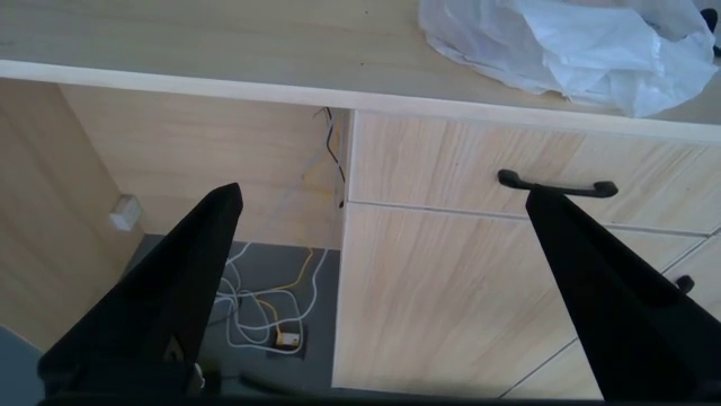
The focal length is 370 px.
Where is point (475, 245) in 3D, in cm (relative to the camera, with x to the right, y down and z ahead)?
(15.5, 4.4, 50.6)

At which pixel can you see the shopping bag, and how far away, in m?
(563,45), 0.286 m

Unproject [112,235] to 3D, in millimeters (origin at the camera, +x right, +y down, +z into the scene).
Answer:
(-749, 66, 1134)

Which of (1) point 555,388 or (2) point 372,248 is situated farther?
(1) point 555,388

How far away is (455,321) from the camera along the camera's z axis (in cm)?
67.8

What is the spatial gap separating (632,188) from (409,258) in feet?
0.908

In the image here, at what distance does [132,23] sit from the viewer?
0.403m

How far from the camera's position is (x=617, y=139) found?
1.208 feet

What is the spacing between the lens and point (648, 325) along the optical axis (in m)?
0.077

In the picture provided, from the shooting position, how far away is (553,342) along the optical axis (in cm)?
72.6

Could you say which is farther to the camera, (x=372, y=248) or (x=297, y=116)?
(x=297, y=116)

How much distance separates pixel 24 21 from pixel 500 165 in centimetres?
51.7

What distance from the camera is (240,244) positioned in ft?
4.287

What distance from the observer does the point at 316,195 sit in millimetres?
1115

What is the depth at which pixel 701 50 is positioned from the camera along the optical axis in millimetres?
351

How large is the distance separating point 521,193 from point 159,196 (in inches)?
42.35

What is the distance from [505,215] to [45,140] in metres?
1.008

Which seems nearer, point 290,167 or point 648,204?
point 648,204
